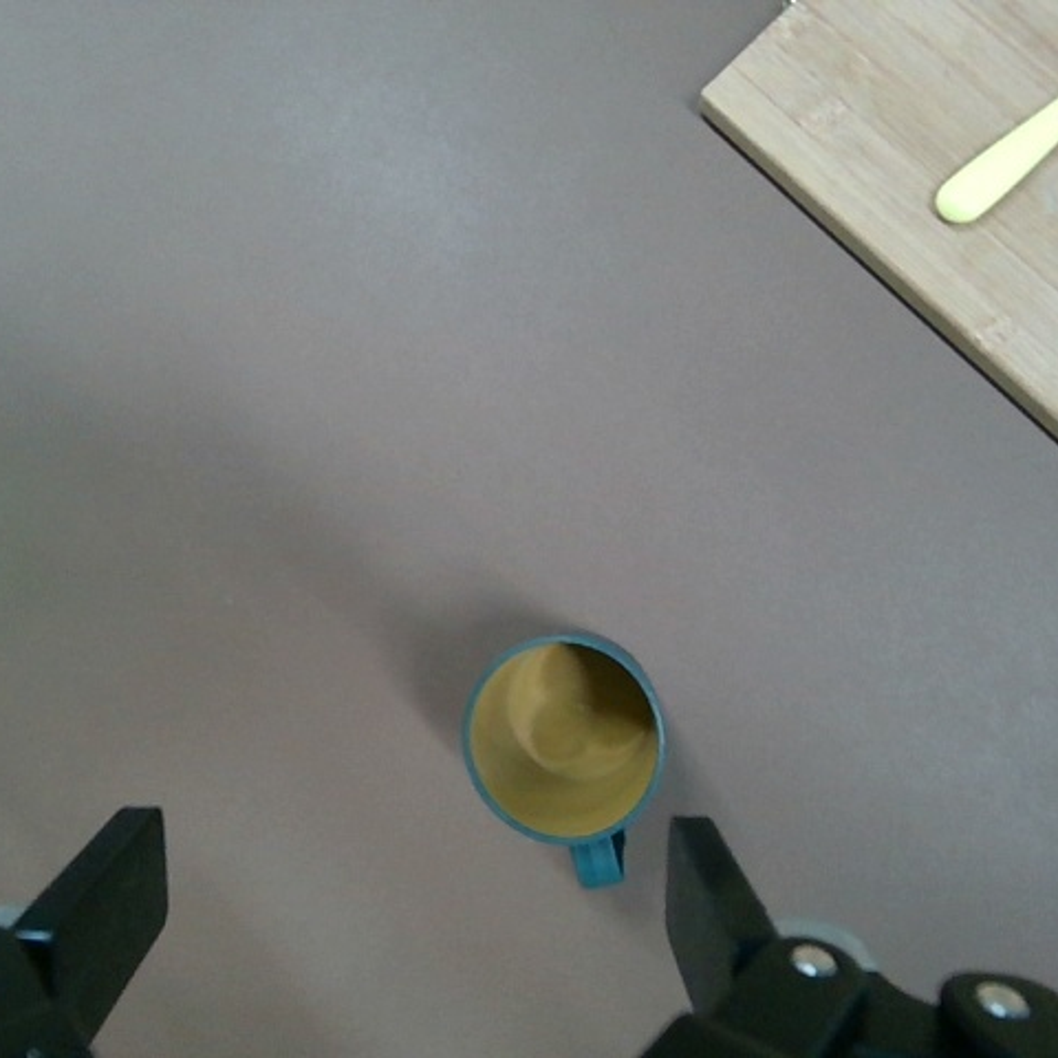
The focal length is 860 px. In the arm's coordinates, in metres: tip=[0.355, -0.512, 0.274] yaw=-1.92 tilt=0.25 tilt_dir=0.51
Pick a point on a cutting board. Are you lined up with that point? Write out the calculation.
Cutting board: at (858, 100)
Where the gripper would land: (557, 698)
Gap right in the image: about 0.156 m
Gap up in the image: about 0.290 m
Image right, in the arm's axes = (cos(yaw), sin(yaw)) = (cos(-1.92), sin(-1.92)) = (-0.342, -0.940)
Image up, in the arm's axes = (-sin(yaw), cos(yaw)) = (0.940, -0.342)
Move = gap right * image right + gap up * image up = 0.156 * (-0.342, -0.940) + 0.290 * (0.940, -0.342) = (0.219, -0.246) m
Goal = tip + move = (0.355, -0.512) + (0.219, -0.246) = (0.574, -0.758) m
Distance to move = sqrt(0.219^2 + (-0.246)^2) = 0.329 m
Lined up (within 0.02 m)? 0.329 >= 0.02, so no
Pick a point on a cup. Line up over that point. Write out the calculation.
Cup: at (565, 728)
Where the gripper would land: (557, 698)
Gap right in the image: about 0.004 m
Gap up in the image: about -0.013 m
Image right, in the arm's axes = (cos(yaw), sin(yaw)) = (cos(-1.92), sin(-1.92)) = (-0.342, -0.940)
Image up, in the arm's axes = (-sin(yaw), cos(yaw)) = (0.940, -0.342)
Move = gap right * image right + gap up * image up = 0.004 * (-0.342, -0.940) + (-0.013) * (0.940, -0.342) = (-0.014, 0.001) m
Goal = tip + move = (0.355, -0.512) + (-0.014, 0.001) = (0.341, -0.511) m
Distance to move = sqrt((-0.014)^2 + 0.001^2) = 0.014 m
Already lined up (within 0.02 m)? 0.014 < 0.02, so yes
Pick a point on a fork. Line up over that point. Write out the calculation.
Fork: at (986, 177)
Where the gripper would land: (557, 698)
Gap right in the image: about 0.208 m
Gap up in the image: about 0.242 m
Image right, in the arm's axes = (cos(yaw), sin(yaw)) = (cos(-1.92), sin(-1.92)) = (-0.342, -0.940)
Image up, in the arm's axes = (-sin(yaw), cos(yaw)) = (0.940, -0.342)
Move = gap right * image right + gap up * image up = 0.208 * (-0.342, -0.940) + 0.242 * (0.940, -0.342) = (0.156, -0.278) m
Goal = tip + move = (0.355, -0.512) + (0.156, -0.278) = (0.511, -0.790) m
Distance to move = sqrt(0.156^2 + (-0.278)^2) = 0.319 m
Already lined up (within 0.02 m)? 0.319 >= 0.02, so no
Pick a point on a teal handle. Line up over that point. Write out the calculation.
Teal handle: at (594, 858)
Where the gripper would land: (557, 698)
Gap right in the image: about 0.021 m
Gap up in the image: about -0.056 m
Image right, in the arm's axes = (cos(yaw), sin(yaw)) = (cos(-1.92), sin(-1.92)) = (-0.342, -0.940)
Image up, in the arm's axes = (-sin(yaw), cos(yaw)) = (0.940, -0.342)
Move = gap right * image right + gap up * image up = 0.021 * (-0.342, -0.940) + (-0.056) * (0.940, -0.342) = (-0.060, -0.001) m
Goal = tip + move = (0.355, -0.512) + (-0.060, -0.001) = (0.295, -0.513) m
Distance to move = sqrt((-0.060)^2 + (-0.001)^2) = 0.060 m
Already lined up (within 0.02 m)? 0.060 >= 0.02, so no
